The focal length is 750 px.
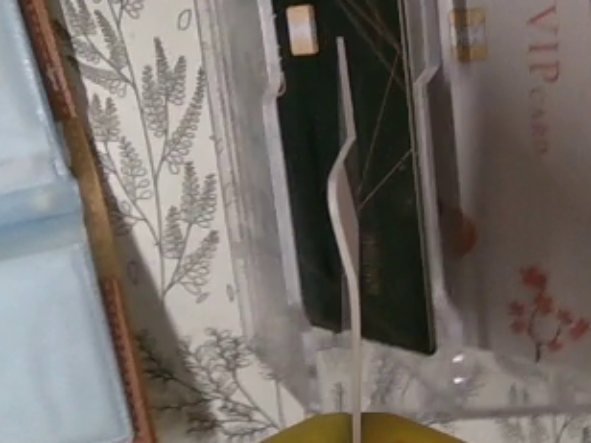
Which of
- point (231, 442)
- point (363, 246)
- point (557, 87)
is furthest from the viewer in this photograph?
point (231, 442)

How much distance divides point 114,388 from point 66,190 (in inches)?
2.06

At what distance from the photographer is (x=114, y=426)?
0.202 m

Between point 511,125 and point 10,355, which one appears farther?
point 10,355

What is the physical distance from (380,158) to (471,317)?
0.152 feet

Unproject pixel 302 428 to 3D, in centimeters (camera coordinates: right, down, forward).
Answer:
(0.1, 2.4, 8.8)

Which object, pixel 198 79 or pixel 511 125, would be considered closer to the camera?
pixel 511 125

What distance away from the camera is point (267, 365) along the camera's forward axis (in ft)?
0.725

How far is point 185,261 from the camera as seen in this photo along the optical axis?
0.696ft

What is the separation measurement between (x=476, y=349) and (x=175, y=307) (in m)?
0.085

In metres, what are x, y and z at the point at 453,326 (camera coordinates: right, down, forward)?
(0.037, 0.025, 0.177)

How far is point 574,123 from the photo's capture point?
147mm

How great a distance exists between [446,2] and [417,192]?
0.137 ft

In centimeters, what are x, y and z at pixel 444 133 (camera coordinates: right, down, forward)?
(3.4, -2.0, 16.8)

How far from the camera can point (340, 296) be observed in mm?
184

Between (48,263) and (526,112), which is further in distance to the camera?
(48,263)

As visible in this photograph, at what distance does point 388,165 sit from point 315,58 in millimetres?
29

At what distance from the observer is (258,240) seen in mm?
210

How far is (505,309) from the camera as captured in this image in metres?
0.172

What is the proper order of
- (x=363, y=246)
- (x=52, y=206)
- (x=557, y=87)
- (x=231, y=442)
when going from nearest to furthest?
1. (x=557, y=87)
2. (x=363, y=246)
3. (x=52, y=206)
4. (x=231, y=442)

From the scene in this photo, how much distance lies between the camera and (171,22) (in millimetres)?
194

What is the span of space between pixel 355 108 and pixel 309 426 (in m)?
0.090

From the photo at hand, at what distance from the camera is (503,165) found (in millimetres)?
161
